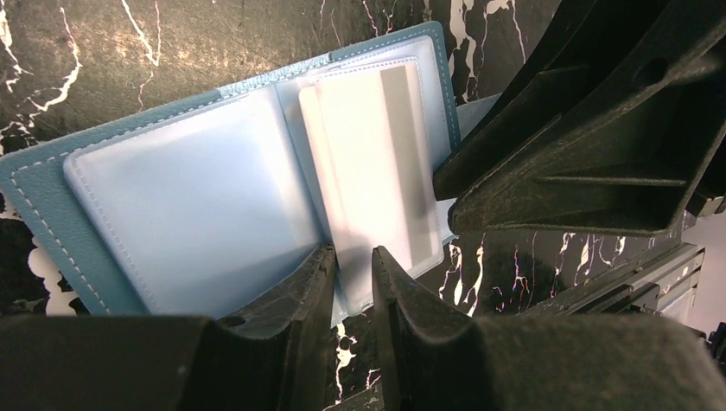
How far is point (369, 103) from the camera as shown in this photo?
139 mm

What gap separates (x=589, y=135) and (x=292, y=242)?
0.111 metres

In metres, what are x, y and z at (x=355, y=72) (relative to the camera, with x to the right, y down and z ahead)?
(-0.003, -0.048, 0.134)

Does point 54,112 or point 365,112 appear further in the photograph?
point 365,112

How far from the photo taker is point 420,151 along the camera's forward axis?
159mm

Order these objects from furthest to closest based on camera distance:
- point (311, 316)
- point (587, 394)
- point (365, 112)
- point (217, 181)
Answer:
point (365, 112) → point (217, 181) → point (311, 316) → point (587, 394)

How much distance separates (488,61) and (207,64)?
143 mm

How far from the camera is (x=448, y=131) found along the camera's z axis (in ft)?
0.561

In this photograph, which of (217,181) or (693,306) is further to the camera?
(693,306)

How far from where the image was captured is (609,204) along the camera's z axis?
0.150 m

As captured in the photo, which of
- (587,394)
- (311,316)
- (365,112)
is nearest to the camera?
(587,394)

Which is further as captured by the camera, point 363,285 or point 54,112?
point 363,285

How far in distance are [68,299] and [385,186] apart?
4.30 inches

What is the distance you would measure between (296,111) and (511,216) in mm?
92

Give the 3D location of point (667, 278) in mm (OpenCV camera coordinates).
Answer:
(395, 94, 484)

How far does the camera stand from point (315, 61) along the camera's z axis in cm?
13.1

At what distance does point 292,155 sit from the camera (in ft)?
0.414

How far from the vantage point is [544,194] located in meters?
0.145

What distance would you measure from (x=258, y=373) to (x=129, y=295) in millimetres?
75

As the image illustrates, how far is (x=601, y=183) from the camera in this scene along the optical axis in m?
0.136

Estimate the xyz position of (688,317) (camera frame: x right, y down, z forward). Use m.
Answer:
(0.502, 0.172, 0.576)

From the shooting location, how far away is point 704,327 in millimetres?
561
